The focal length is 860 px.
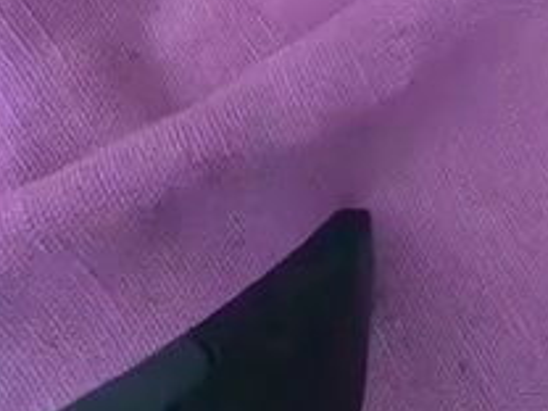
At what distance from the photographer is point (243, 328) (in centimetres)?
7.8

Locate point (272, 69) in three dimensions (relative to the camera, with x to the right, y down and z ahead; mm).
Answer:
(0, -17, 107)

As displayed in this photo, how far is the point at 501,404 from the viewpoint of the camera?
0.352 ft

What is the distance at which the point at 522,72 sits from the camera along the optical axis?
0.107 meters

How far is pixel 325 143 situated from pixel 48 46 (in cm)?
3.6

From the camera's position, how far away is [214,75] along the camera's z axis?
11.1 cm

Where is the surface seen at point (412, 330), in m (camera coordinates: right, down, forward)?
(0.018, 0.016, 0.109)

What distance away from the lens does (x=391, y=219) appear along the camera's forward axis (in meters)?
0.109

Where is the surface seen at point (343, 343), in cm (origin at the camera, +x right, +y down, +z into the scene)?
(0.8, 1.4, 9.0)

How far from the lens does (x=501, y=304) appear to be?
10.7cm

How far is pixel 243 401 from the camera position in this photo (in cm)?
6.6

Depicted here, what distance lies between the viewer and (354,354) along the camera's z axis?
3.71 inches

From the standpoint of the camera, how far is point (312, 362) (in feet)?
0.256
